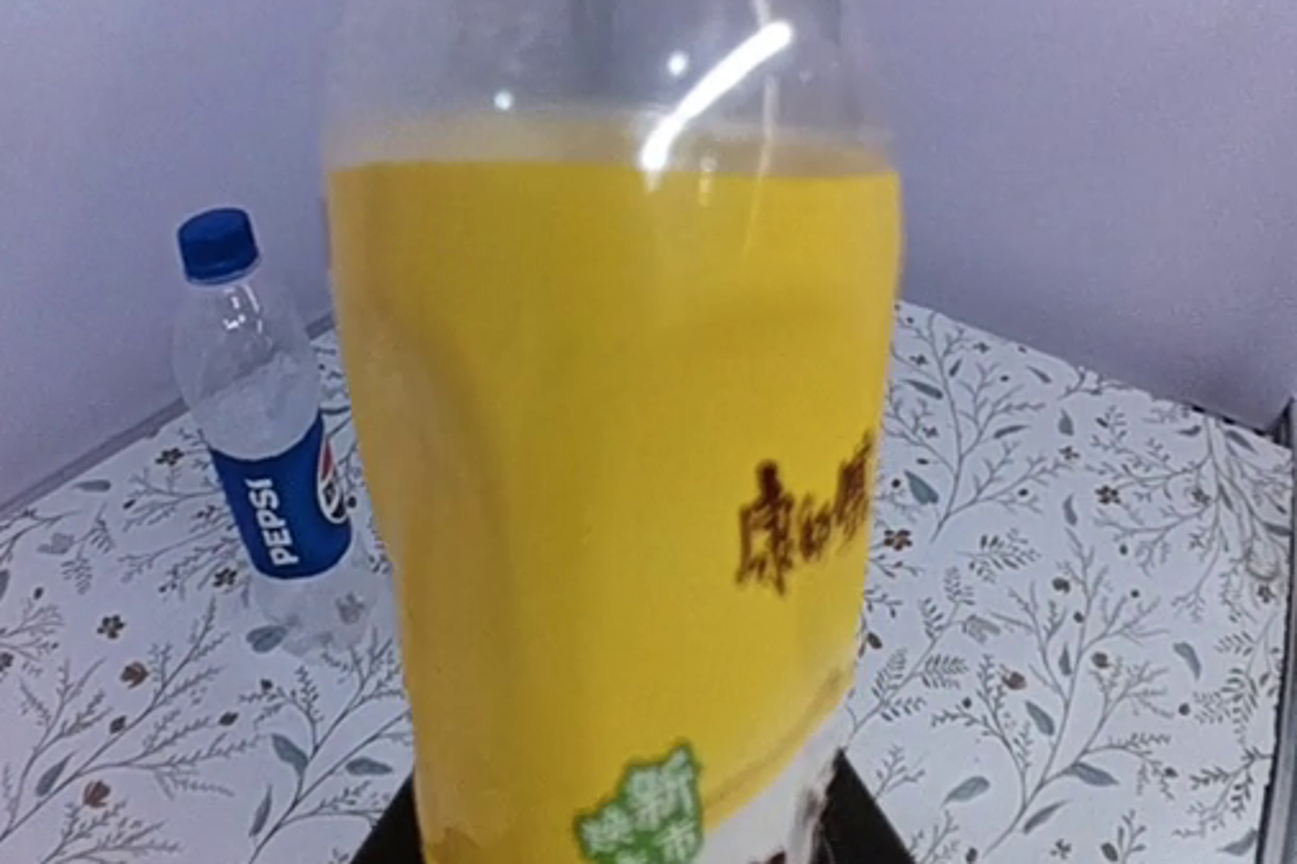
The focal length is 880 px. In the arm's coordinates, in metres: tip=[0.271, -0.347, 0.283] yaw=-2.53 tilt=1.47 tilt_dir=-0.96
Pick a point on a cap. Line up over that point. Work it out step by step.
Cap: at (214, 239)
Spot straight below the gripper: (632, 746)
Gap right in the picture ≈ -0.155 m
Gap up in the picture ≈ 0.218 m
Picture right, in the arm's axes = (cos(yaw), sin(yaw)) = (cos(-2.53), sin(-2.53)) = (-0.819, -0.574)
Picture up, in the arm's axes = (-sin(yaw), cos(yaw)) = (0.574, -0.819)
Move = gap right · picture right + gap up · picture up = -0.155 · (-0.819, -0.574) + 0.218 · (0.574, -0.819) = (0.252, -0.090) m
Goal = tip + move = (0.271, -0.347) + (0.252, -0.090) = (0.523, -0.437) m
Length of the move = √(0.252² + (-0.090)²) = 0.268 m
Lined up to begin with (within 0.02 m)? 0.268 ≥ 0.02, so no
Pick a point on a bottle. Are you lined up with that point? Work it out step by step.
Bottle: at (242, 355)
Spot straight below the gripper: (632, 746)
Gap right in the picture ≈ -0.150 m
Gap up in the picture ≈ 0.209 m
Picture right, in the arm's axes = (cos(yaw), sin(yaw)) = (cos(-2.53), sin(-2.53)) = (-0.819, -0.574)
Picture up, in the arm's axes = (-sin(yaw), cos(yaw)) = (0.574, -0.819)
Move = gap right · picture right + gap up · picture up = -0.150 · (-0.819, -0.574) + 0.209 · (0.574, -0.819) = (0.243, -0.085) m
Goal = tip + move = (0.271, -0.347) + (0.243, -0.085) = (0.514, -0.432) m
Length of the move = √(0.243² + (-0.085)²) = 0.257 m
Lined up (within 0.02 m)? 0.257 ≥ 0.02, so no
